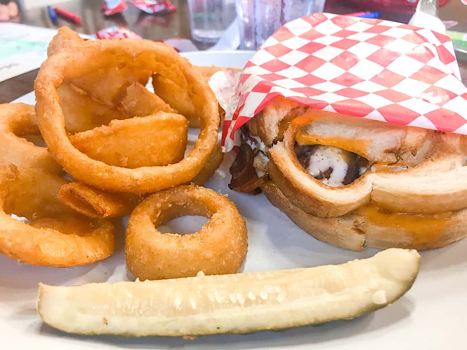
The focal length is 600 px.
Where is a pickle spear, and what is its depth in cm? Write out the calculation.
Location: (231, 299)
Opposite edges: (40, 316), (413, 279)
Span in pixels = sqrt((413 - 40)^2 + (316 - 279)^2) = 375 px
Actual span: about 11.9 cm
Depth = focal length * actual span / span in pixels = 600 * 11.9 / 375 = 19.0 cm
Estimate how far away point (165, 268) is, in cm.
21.6
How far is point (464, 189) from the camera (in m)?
0.217
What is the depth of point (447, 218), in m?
0.222
